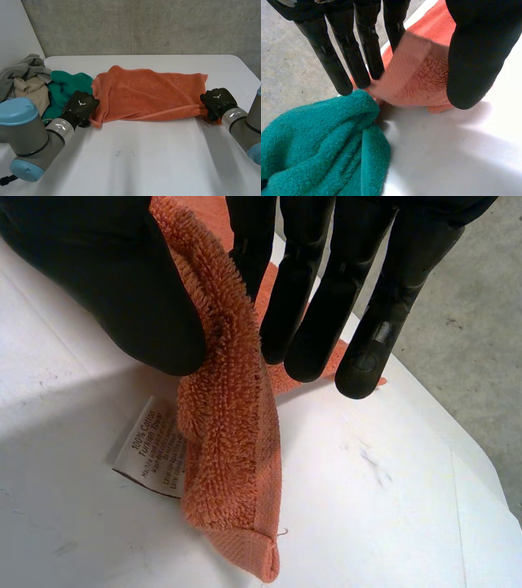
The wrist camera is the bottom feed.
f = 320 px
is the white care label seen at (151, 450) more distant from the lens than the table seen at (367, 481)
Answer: no
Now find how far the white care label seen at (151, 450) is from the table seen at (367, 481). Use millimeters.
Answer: Roughly 172 mm.
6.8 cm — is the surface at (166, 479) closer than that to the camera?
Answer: no
